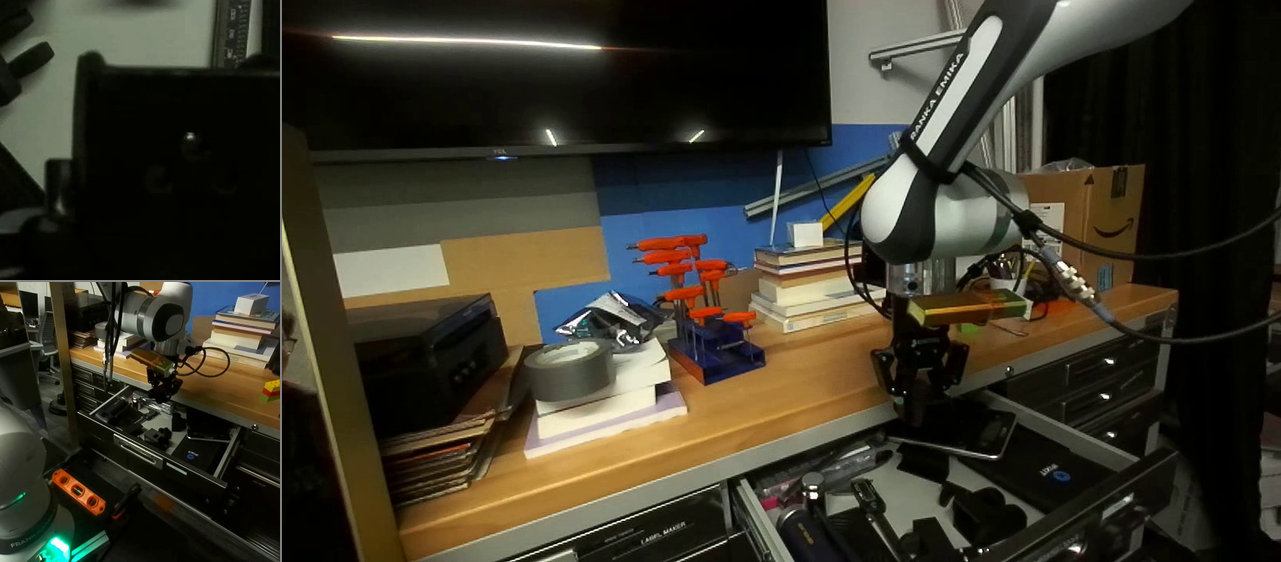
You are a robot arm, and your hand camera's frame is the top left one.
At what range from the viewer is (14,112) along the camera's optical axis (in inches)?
11.84

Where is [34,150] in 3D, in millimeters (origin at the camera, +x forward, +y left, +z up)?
(309, 56, -5)

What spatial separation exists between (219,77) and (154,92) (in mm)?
13

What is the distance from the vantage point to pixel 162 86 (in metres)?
0.12

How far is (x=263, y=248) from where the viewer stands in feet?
0.44

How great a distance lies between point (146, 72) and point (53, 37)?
7.25 inches

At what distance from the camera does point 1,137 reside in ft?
1.00

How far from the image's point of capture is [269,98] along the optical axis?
0.12 m

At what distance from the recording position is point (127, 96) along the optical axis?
0.12m

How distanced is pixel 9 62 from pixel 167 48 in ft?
0.27

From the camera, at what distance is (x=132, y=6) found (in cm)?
29.6

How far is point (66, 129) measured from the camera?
1.014 ft

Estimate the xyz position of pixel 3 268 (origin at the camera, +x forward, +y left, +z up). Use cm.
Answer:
(11.7, 2.7, -2.6)

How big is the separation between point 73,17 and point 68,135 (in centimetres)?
6.2

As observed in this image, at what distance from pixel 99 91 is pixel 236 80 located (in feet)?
0.09

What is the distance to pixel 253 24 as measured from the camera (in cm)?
30.9

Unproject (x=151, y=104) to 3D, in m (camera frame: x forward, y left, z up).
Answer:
(0.119, -0.002, 0.007)
